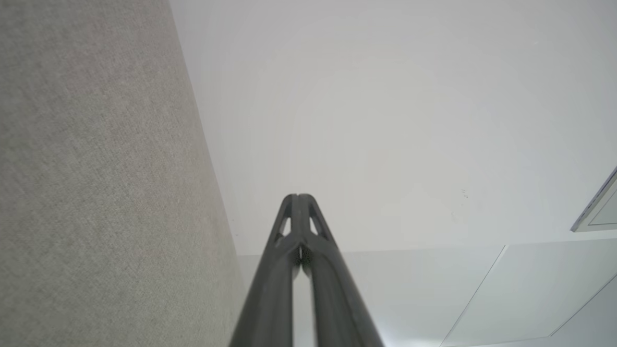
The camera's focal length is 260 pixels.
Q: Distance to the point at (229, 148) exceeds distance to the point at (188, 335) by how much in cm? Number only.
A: 29.7
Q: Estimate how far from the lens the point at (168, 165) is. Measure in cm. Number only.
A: 25.2
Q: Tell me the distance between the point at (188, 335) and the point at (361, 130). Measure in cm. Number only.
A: 45.9
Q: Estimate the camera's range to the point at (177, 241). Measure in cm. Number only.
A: 26.8
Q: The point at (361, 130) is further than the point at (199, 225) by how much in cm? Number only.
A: 23.7
